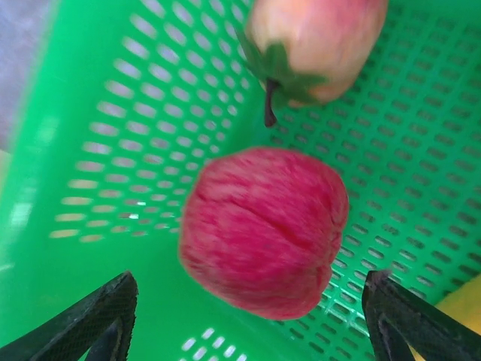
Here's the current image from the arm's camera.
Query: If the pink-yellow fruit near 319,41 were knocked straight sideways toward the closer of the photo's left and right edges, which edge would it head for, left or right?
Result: right
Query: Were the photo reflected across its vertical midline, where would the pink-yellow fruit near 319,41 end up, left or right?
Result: left
